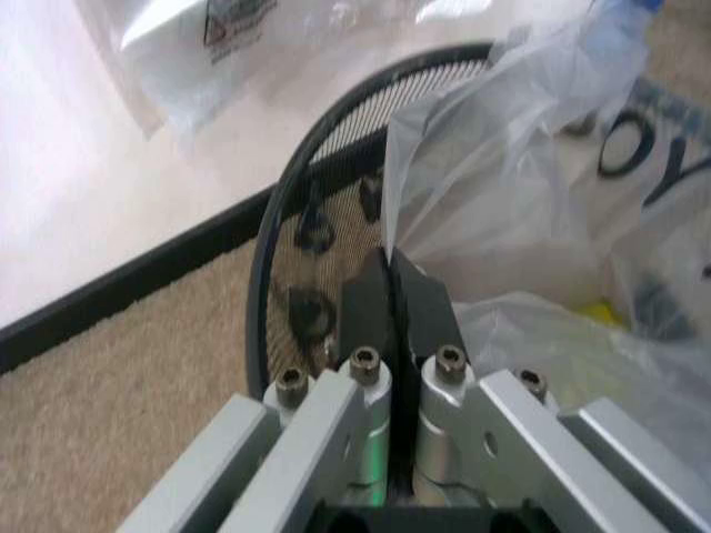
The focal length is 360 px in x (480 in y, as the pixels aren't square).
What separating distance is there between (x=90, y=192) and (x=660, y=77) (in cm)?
80.1

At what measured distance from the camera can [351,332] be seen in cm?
10.1

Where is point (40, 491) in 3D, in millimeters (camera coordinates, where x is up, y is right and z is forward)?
(-177, -332, 382)

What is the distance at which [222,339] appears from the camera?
44.2 cm

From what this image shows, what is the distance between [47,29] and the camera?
278mm

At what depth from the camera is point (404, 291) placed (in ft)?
0.368

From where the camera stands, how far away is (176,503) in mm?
59

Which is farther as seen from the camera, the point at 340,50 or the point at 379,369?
the point at 340,50

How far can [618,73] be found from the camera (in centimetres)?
18.0

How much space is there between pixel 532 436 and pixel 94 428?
0.486 m

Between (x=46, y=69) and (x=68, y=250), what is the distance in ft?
0.515

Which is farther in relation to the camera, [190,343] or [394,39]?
[190,343]

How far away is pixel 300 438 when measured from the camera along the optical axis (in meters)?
0.067

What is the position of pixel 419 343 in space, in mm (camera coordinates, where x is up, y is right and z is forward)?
(-15, 17, 95)

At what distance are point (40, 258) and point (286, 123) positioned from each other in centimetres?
28.2

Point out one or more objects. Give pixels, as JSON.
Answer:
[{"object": "trash bin", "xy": [292, 179]}]

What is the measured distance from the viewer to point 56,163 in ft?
1.099

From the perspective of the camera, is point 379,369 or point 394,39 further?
point 394,39
